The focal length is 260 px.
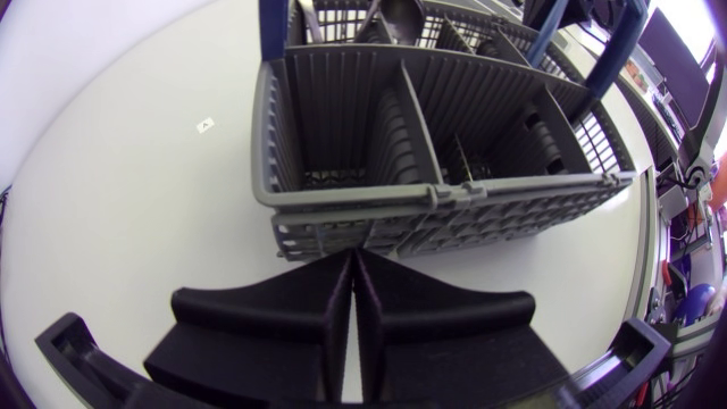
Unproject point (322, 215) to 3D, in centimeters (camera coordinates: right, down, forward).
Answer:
(-1.1, 1.1, 9.1)

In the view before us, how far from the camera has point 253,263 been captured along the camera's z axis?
0.559 feet

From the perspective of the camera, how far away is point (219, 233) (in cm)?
17.8

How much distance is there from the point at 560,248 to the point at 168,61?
1.811 ft

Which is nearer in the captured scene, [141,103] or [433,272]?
[433,272]

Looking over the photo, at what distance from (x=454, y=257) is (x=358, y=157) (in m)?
0.108

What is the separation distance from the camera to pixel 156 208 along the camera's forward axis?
18.2 cm

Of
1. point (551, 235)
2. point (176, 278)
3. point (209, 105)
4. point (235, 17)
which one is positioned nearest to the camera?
point (176, 278)

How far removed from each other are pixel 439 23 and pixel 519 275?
0.745 ft

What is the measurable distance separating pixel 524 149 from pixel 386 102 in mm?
120

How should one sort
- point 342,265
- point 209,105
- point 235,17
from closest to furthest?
point 342,265
point 209,105
point 235,17

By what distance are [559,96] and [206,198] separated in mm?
309

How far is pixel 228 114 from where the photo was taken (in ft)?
0.767

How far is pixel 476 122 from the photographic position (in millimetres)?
182

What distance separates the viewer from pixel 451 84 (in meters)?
0.151

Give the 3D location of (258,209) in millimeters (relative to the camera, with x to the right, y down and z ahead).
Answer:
(-73, 19, 190)

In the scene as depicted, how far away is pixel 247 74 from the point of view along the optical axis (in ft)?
0.867

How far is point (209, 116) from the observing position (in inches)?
9.12

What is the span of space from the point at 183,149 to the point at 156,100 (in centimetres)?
11.4

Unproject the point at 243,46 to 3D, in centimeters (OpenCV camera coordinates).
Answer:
(-15.1, -19.2, 29.5)

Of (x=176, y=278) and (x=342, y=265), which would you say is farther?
(x=176, y=278)

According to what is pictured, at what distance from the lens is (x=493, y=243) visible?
0.616 ft
